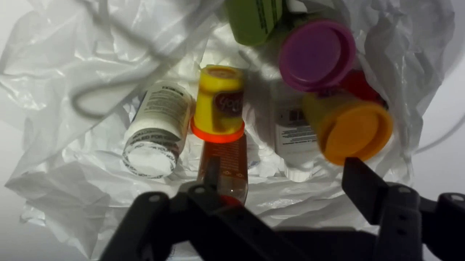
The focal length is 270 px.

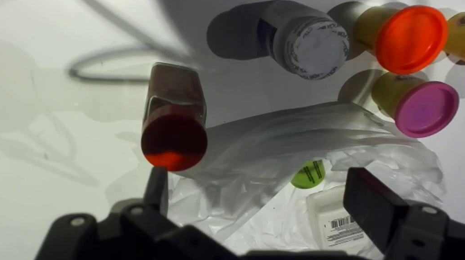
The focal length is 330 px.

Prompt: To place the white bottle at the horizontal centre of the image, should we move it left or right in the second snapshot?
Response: left

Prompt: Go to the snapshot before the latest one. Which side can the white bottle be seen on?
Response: left

